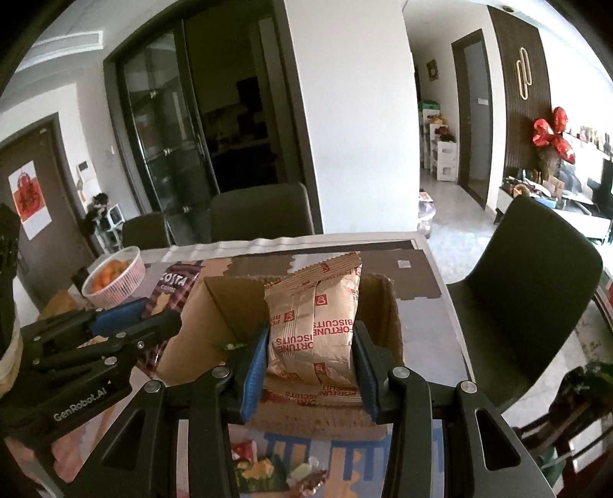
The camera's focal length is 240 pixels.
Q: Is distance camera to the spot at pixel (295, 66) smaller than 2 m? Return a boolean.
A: True
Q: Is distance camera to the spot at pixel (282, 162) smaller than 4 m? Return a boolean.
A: True
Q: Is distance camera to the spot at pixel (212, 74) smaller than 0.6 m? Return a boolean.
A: False
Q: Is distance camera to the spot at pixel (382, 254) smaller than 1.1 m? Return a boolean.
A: True
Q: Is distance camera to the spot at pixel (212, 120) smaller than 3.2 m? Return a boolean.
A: True
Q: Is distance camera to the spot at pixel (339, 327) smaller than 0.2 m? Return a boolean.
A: True
